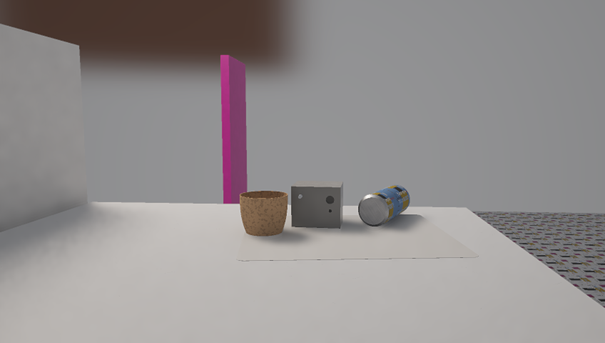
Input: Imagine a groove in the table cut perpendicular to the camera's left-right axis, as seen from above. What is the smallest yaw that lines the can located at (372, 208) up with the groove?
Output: 28 deg.
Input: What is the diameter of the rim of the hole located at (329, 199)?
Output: 13mm.
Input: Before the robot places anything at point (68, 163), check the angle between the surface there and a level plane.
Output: 90 deg.
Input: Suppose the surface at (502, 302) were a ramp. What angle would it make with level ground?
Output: 0 deg.
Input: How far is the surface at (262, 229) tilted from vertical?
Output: 17 deg.
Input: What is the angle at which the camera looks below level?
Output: 6 deg.
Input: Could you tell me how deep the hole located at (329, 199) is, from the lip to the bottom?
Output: 9mm.
